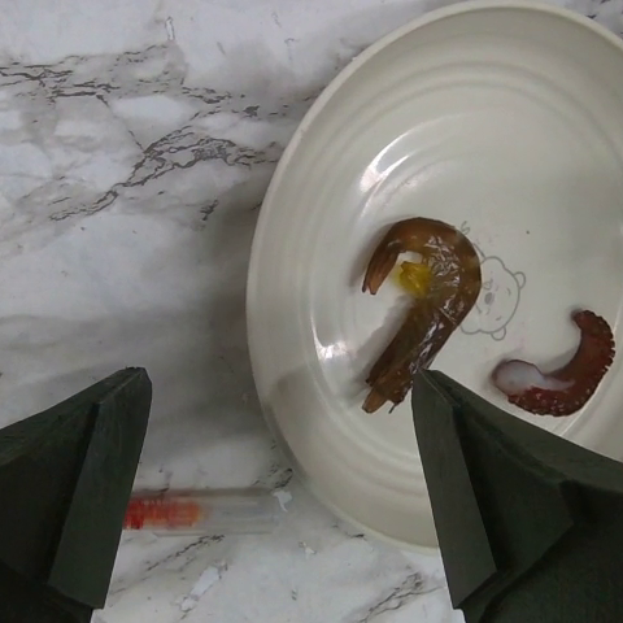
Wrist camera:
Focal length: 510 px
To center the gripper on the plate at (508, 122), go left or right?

Right.

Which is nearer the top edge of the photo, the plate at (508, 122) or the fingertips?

The plate at (508, 122).

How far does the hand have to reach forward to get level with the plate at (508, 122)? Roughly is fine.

0.10m.

